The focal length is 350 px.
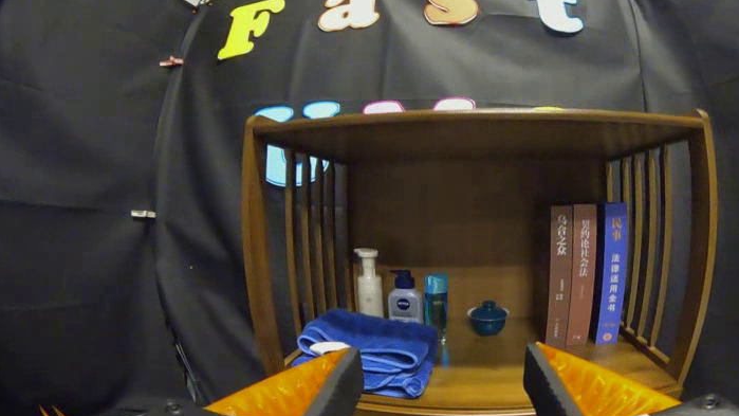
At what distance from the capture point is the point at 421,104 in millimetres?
1017

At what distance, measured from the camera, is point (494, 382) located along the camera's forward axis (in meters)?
0.387

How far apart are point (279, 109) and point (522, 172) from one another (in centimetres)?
85.7

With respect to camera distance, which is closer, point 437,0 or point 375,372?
point 375,372

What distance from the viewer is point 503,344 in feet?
1.679

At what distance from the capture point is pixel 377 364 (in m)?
0.402

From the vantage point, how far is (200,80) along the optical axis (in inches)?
47.88

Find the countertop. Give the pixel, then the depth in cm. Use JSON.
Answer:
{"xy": [491, 379], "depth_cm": 39.9}

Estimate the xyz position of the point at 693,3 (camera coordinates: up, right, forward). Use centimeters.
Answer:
(83.5, 103.2, 55.7)

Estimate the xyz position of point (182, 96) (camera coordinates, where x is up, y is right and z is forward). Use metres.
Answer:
(0.505, -0.802, 1.213)

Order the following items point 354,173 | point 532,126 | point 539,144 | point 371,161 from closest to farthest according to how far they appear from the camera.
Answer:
point 532,126
point 539,144
point 371,161
point 354,173

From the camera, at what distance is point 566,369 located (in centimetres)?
10.2

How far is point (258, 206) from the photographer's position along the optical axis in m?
0.429

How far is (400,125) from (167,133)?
1.183 metres

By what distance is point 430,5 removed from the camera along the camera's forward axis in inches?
40.83

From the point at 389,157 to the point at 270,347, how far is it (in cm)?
41.7

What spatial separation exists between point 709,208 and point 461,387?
40.7 cm

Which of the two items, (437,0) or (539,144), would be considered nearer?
(539,144)
